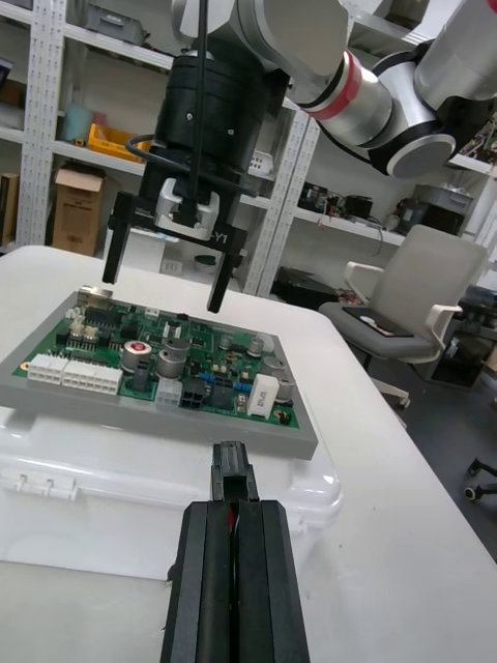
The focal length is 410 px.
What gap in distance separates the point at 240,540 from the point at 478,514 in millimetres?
1966

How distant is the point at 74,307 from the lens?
0.332 metres

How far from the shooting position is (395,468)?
1.699 feet

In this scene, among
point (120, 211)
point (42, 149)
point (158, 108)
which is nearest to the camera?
point (120, 211)

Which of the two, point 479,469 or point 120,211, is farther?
point 479,469

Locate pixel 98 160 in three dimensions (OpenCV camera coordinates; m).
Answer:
(-0.806, -0.938, 2.225)

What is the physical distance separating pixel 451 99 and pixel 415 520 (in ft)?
1.409

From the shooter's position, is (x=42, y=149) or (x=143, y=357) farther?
(x=42, y=149)

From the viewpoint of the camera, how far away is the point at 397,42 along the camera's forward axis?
2.235 m

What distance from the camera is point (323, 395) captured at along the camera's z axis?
64.7cm

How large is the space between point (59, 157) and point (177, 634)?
2.648 meters

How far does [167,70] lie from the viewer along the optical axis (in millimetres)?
2246

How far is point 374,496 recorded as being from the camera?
17.97 inches

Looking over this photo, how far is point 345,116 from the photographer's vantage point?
40.2 centimetres

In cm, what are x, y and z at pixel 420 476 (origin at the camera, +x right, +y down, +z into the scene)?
(22.6, 18.8, 52.0)

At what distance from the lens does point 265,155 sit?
2.397 metres

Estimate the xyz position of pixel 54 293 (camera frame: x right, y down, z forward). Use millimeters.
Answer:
(-333, -64, 707)

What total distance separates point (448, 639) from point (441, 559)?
83 mm

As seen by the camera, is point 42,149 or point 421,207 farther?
point 421,207

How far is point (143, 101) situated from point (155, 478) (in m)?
2.690

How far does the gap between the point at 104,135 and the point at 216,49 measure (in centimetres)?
232.8

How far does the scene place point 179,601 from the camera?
7.8 cm

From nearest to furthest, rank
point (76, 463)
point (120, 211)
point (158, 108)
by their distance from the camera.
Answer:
point (76, 463)
point (120, 211)
point (158, 108)
